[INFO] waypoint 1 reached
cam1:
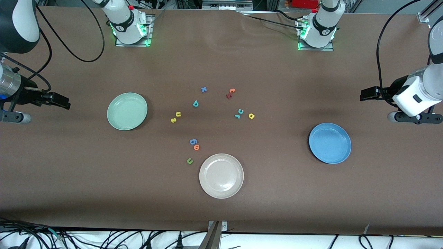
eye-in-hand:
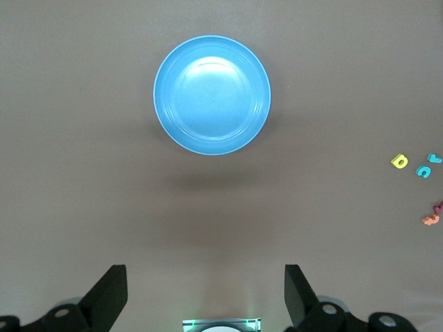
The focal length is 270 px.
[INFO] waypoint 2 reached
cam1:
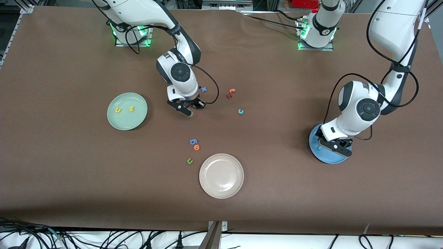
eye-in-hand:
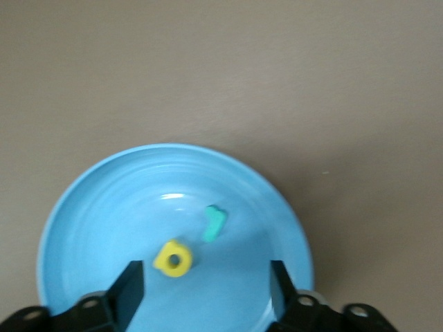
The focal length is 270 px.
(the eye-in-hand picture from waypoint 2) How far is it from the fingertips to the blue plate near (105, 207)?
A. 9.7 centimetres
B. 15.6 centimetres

A

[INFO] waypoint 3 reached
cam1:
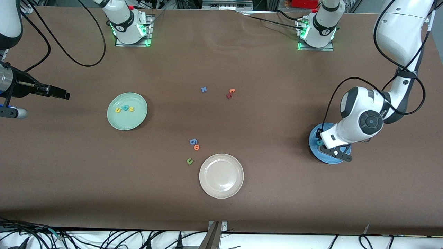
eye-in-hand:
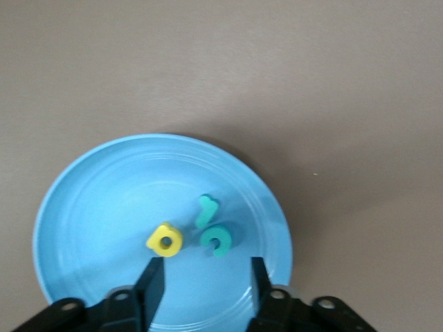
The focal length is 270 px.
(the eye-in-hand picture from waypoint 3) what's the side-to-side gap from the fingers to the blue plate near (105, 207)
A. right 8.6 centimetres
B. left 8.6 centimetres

B

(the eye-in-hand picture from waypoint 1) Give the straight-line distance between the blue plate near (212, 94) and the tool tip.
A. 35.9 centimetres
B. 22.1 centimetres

A

